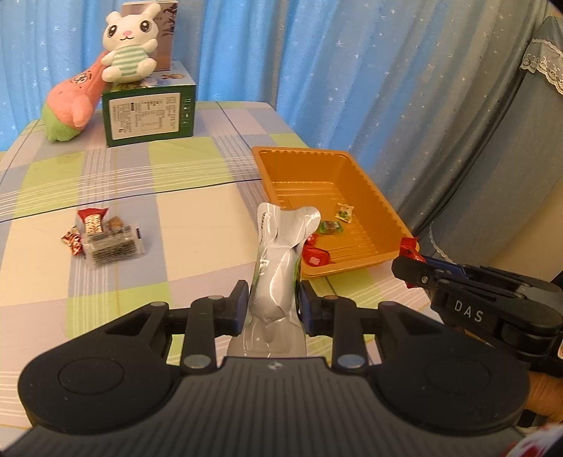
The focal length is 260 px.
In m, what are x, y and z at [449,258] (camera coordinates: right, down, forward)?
(0.878, 0.182, 1.094)

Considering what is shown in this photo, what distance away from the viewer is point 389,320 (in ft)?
0.27

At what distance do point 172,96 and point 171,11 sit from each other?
0.24 meters

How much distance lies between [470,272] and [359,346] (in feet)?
0.56

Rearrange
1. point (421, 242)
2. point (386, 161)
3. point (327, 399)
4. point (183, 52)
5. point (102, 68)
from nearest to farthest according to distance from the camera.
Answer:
point (327, 399), point (102, 68), point (183, 52), point (386, 161), point (421, 242)

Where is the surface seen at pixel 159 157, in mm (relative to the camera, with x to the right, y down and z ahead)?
(-235, -132, 492)

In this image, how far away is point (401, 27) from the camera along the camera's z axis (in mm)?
667

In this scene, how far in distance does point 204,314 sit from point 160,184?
41.1cm

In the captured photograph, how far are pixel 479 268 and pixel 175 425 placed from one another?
8.96 inches

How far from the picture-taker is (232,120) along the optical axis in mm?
669

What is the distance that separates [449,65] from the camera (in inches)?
29.01

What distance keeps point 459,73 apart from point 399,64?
271mm

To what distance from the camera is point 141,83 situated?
0.45 meters

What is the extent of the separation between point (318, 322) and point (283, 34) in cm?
80.6

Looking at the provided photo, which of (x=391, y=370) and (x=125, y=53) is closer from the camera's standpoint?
(x=391, y=370)

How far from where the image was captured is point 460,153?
1.02 meters

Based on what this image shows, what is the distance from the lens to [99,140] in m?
0.49

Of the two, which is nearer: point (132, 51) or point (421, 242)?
point (132, 51)

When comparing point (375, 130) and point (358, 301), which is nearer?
point (358, 301)

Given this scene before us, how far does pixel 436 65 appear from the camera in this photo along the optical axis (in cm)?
76.3

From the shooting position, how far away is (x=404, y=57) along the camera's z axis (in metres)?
0.75

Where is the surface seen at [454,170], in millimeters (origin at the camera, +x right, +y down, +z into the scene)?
(899, -257, 1070)

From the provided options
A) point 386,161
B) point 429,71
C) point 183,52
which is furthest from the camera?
point 386,161
